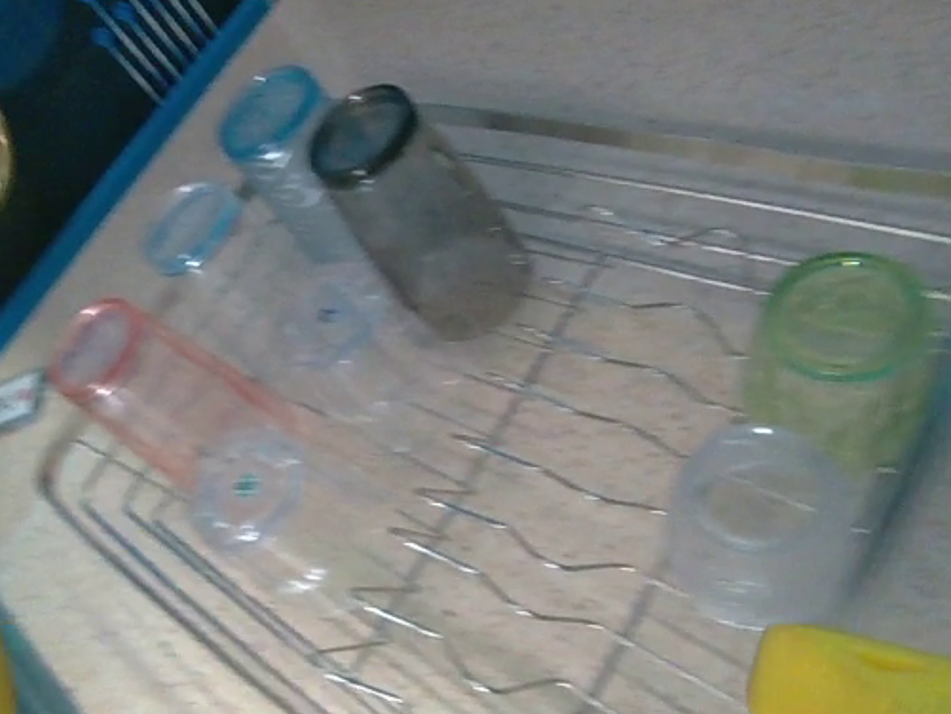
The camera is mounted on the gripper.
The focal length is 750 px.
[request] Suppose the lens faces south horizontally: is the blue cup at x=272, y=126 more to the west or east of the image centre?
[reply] East
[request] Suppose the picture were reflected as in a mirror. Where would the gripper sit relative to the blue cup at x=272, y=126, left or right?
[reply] Left
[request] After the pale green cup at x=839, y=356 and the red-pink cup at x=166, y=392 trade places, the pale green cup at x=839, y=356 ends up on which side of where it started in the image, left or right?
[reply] Left
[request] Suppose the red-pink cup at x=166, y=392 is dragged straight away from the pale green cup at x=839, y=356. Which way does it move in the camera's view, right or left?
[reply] Left
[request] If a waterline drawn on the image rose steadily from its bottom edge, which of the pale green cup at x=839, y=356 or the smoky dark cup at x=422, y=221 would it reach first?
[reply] The pale green cup
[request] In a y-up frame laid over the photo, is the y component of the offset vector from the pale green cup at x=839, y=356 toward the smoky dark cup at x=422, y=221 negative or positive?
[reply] Positive
